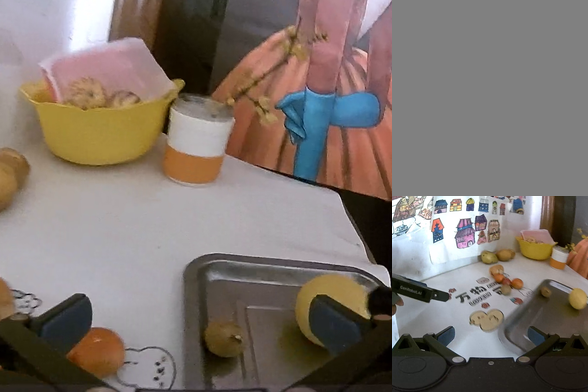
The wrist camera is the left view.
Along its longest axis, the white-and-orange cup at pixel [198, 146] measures 117 millimetres.
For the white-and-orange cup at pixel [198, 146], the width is 77 millimetres.
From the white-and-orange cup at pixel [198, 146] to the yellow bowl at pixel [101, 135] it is 118 millimetres.
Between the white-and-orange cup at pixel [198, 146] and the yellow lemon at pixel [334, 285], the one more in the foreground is the yellow lemon.
